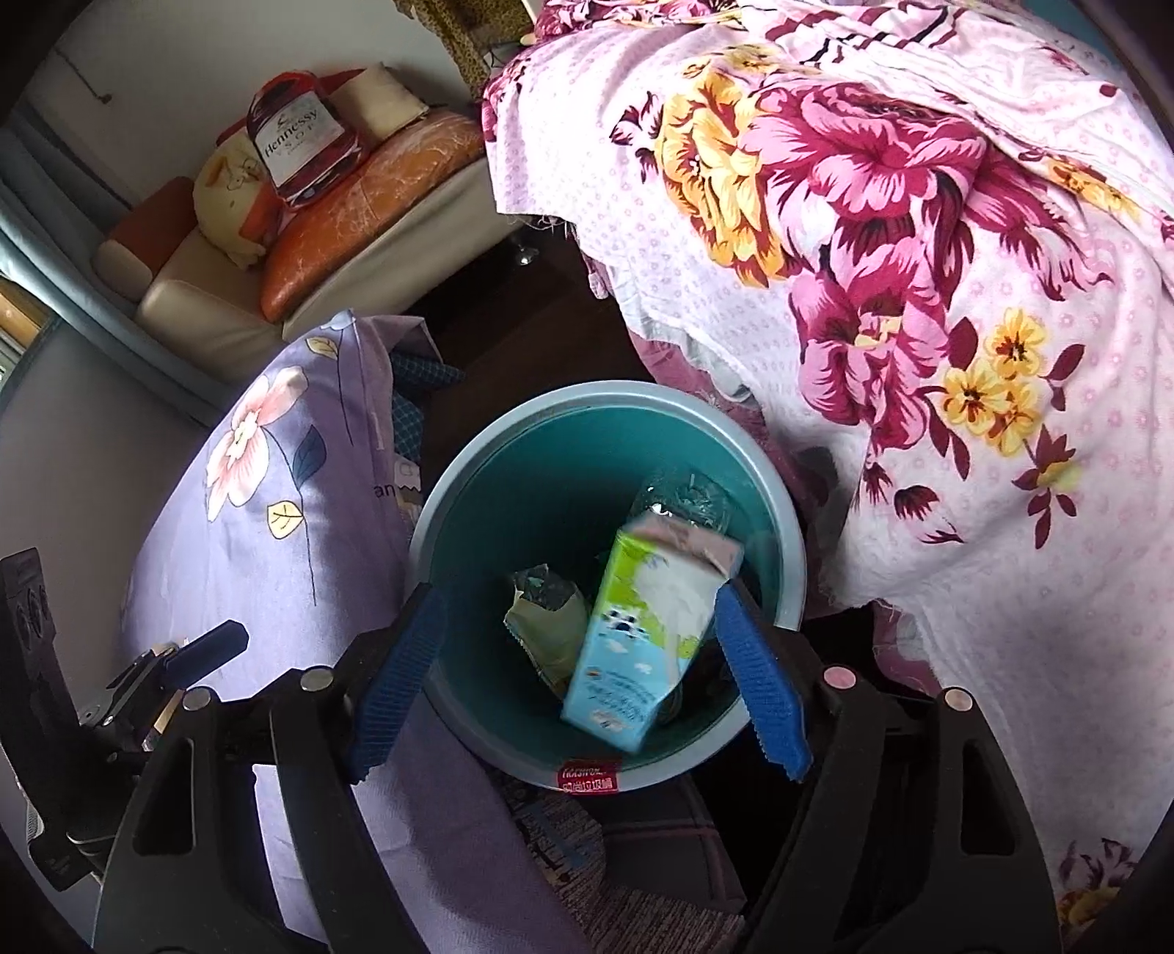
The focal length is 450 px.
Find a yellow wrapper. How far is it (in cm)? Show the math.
Position in the image: (547, 623)
Edge pixels: (522, 647), (586, 602)
Apparent size = sqrt((586 - 522)^2 + (647 - 602)^2) = 78 px
True size: about 5.2 cm
Distance = focal length * true size / apparent size = 450 * 5.2 / 78 = 30.0 cm
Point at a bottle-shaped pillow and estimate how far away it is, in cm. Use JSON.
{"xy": [293, 139], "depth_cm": 74.4}
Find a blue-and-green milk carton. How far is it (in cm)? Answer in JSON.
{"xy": [645, 632], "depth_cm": 22.5}
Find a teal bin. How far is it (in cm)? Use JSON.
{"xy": [587, 388], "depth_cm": 27.8}
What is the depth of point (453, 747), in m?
0.203
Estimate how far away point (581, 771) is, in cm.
19.1
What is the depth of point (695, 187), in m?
0.210
